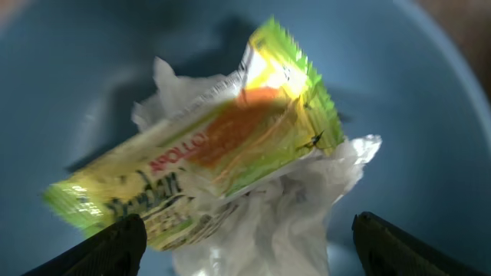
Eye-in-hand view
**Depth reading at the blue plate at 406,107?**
Approx. 9.1 centimetres

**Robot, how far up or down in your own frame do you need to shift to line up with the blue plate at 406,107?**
Up by 4.2 centimetres

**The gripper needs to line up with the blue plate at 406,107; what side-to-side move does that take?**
Right by 5.9 centimetres

